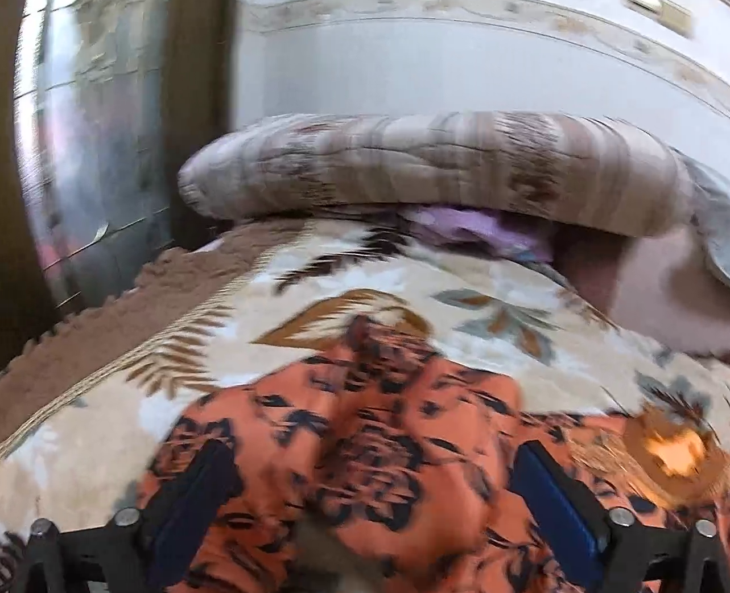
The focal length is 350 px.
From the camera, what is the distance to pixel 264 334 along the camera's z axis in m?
0.331

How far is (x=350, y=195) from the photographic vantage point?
462 millimetres

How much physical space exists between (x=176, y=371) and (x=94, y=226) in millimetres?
578

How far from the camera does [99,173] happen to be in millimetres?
560

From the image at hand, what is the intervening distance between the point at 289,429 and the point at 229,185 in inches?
16.57

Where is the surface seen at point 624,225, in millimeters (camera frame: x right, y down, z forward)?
(324, -102, 347)

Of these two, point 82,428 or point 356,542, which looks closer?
point 356,542

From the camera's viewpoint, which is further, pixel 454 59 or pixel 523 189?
pixel 454 59

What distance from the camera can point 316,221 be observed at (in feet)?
1.700

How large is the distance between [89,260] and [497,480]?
82.4 cm

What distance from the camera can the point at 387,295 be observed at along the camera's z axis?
38.4 centimetres

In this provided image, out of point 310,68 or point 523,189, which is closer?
point 523,189

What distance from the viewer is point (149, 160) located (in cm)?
67.0

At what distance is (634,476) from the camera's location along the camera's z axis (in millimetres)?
202

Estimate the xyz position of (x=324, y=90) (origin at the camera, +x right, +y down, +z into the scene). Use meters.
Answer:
(-0.107, -0.544, 0.799)

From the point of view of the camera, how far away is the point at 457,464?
160mm

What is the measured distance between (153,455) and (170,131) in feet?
2.590
